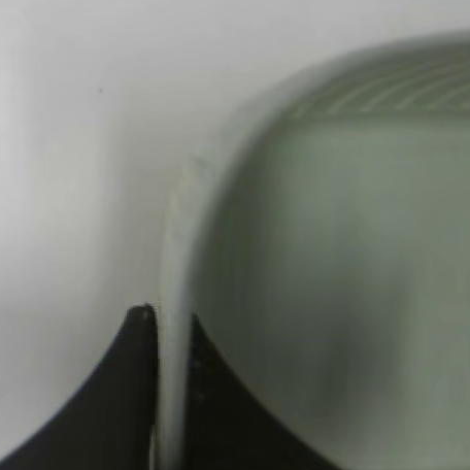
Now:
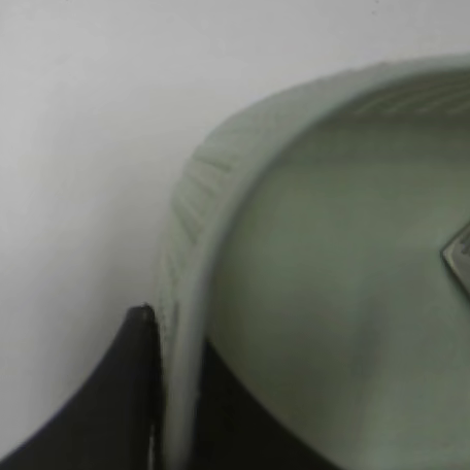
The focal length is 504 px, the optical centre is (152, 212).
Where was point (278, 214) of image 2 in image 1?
out of view
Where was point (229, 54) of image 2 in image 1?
out of view
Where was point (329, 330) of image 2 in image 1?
out of view
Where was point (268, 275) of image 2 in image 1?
out of view
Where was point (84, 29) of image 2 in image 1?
out of view
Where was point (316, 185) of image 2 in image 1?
out of view
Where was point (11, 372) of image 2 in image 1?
out of view
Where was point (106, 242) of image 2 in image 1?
out of view
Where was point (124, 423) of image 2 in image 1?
on the gripper
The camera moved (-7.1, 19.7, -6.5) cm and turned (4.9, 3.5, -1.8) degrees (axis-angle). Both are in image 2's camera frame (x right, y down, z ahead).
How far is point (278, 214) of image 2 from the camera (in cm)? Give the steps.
Same point in image 1: out of view, so can't triangulate
Depth by eye ≈ 18.1 cm
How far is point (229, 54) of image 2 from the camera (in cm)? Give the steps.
Same point in image 1: out of view, so can't triangulate
Depth by eye ≈ 22.2 cm
